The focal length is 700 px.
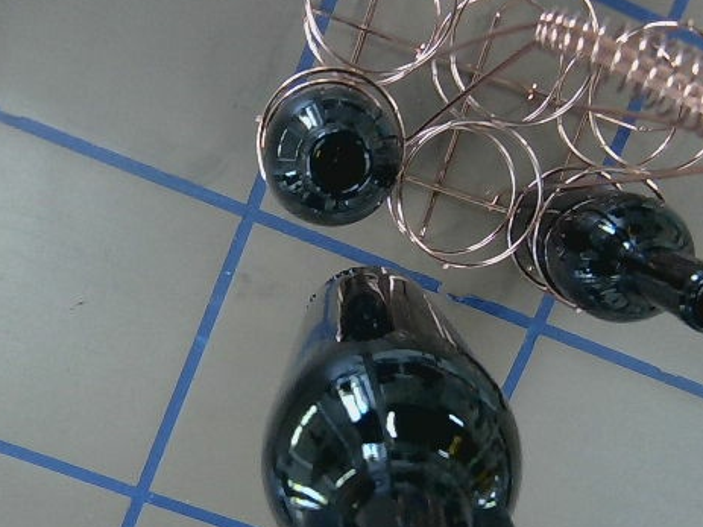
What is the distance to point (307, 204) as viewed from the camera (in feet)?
1.16

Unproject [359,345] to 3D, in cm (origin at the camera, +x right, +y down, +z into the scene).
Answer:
(0.2, 2.4, 20.4)

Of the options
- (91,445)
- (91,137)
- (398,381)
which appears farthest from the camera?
(91,445)

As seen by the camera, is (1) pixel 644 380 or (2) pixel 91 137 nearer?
(2) pixel 91 137

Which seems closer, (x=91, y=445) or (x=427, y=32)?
(x=427, y=32)

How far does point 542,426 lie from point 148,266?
333mm

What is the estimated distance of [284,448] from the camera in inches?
7.60

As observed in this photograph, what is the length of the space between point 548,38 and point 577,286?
193mm

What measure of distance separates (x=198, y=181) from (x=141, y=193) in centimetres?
4.2

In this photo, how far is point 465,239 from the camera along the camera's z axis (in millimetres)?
533

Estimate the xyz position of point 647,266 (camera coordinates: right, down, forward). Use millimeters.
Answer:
(143, 1, 337)

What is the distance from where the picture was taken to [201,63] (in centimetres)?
50.6

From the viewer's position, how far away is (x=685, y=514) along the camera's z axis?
57.5 centimetres

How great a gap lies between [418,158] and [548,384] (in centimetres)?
20.7

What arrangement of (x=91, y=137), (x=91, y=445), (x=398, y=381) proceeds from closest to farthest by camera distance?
1. (x=398, y=381)
2. (x=91, y=137)
3. (x=91, y=445)

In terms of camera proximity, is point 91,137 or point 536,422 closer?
point 91,137

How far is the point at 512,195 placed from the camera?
52.5 cm

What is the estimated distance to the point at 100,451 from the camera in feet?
1.79

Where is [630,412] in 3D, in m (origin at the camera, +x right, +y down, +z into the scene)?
(0.225, 0.120, 0.560)

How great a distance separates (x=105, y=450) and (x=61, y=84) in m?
0.28

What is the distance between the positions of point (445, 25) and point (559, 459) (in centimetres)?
34.8

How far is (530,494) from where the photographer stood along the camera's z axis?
0.57 metres

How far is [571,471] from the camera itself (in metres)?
0.56
